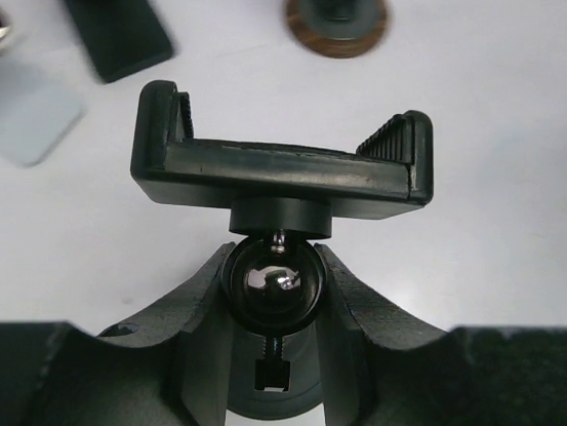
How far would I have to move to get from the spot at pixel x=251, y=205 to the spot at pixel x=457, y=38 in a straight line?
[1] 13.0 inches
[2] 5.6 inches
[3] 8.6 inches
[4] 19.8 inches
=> 1
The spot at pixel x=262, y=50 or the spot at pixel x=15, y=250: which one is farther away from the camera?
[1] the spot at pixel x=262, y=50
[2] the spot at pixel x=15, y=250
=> 1
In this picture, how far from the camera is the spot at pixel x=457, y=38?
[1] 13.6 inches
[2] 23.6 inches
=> 1
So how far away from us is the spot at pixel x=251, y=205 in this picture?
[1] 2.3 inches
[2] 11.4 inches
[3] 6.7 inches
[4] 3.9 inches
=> 4
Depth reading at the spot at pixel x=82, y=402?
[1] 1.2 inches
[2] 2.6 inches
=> 1
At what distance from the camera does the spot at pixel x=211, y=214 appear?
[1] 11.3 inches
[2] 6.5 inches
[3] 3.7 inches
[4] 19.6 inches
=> 1
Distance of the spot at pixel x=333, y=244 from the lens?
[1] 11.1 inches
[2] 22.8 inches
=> 1
